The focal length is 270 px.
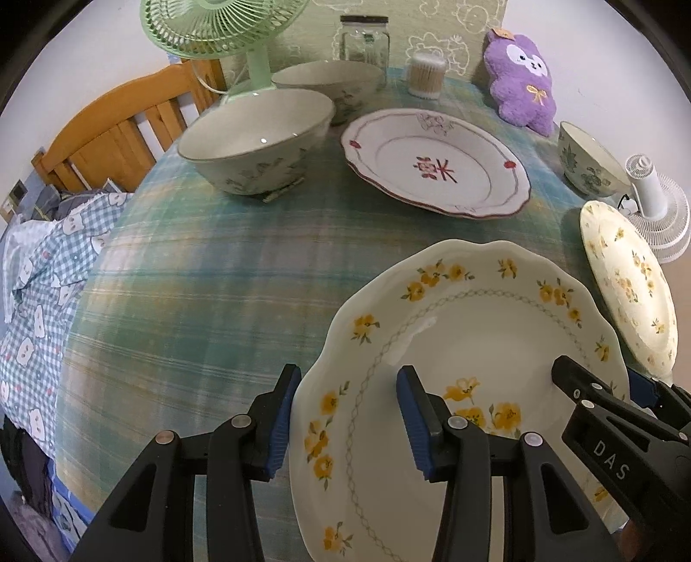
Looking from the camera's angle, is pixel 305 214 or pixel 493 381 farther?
pixel 305 214

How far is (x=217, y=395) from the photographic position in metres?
0.14

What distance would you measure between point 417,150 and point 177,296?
0.26 m

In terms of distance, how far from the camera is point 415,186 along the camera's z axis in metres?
0.21

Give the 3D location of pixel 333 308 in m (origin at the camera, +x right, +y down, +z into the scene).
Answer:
(-0.009, 0.004, 0.166)

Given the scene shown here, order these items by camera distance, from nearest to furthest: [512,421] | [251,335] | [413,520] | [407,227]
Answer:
[413,520], [512,421], [251,335], [407,227]

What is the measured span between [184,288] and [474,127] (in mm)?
323

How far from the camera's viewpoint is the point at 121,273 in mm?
183

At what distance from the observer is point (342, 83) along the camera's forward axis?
18.9 cm

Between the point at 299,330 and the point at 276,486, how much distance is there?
9.6cm

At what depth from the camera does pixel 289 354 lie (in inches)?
6.06

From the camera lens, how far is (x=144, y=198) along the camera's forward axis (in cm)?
22.7

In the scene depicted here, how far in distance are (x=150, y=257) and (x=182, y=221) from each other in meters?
0.04

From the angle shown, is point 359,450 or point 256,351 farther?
point 256,351

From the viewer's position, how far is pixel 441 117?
0.754 ft

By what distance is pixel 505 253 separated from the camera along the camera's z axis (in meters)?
0.14

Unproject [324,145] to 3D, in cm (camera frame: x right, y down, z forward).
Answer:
(-2.6, -16.4, 24.6)

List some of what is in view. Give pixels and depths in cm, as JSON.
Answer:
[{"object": "plaid-covered counter", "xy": [207, 268], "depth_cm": 18.1}]
